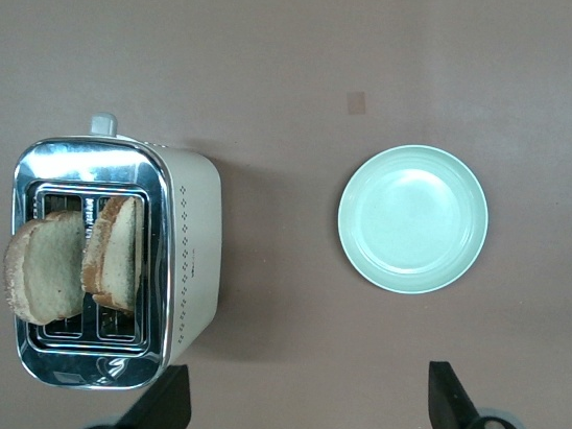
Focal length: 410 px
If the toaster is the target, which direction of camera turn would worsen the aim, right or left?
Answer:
Right.
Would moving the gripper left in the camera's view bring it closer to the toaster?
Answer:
Yes.
